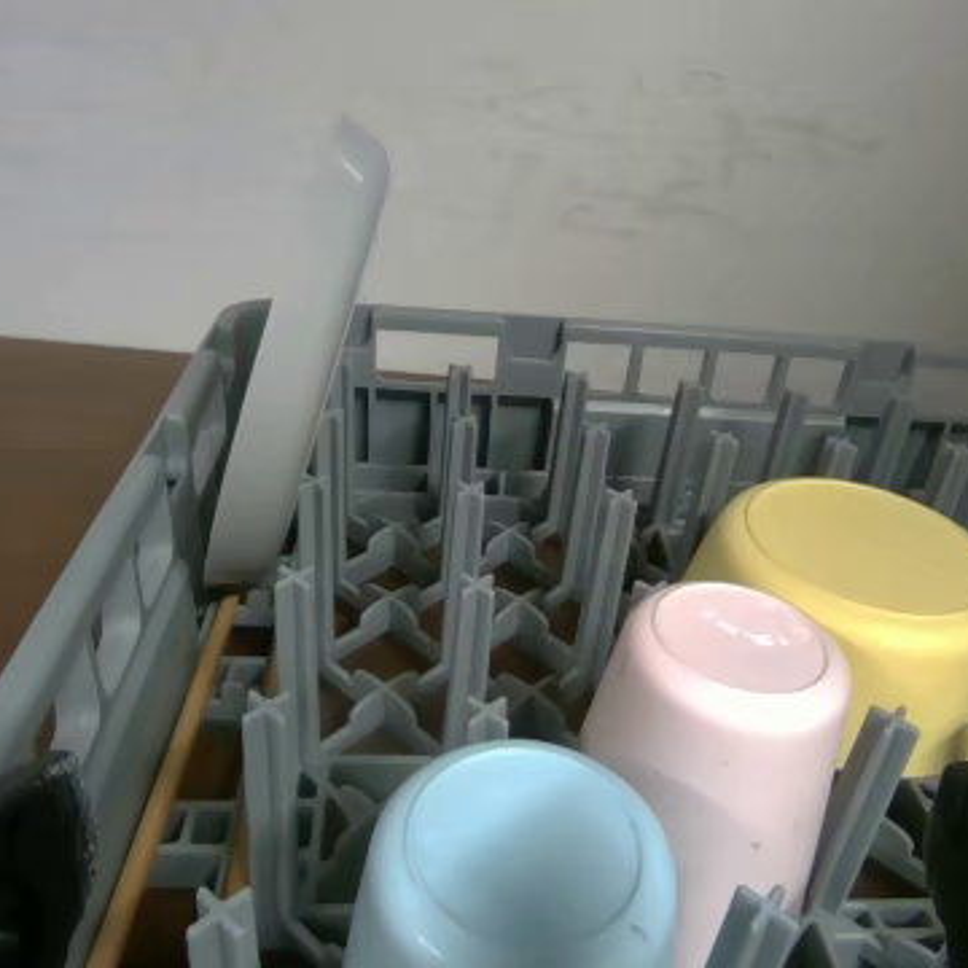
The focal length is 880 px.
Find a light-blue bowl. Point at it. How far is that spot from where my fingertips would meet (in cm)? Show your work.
Where the fingertips would meet: at (504, 802), depth ≈ 9.5 cm
Light-blue bowl: at (514, 848), depth ≈ 16.1 cm
Forward = object depth - fingertip depth = 16.1 - 9.5 = 6.6 cm
Right of the fingertips ≈ 0.2 cm
Down from the fingertips ≈ 3.3 cm
Total distance = √(forward² + right² + down²) = √(6.6² + 0.2² + 3.3²) = 7.4 cm
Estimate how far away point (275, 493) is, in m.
0.29
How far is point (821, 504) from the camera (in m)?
0.31
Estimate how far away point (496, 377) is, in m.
0.46
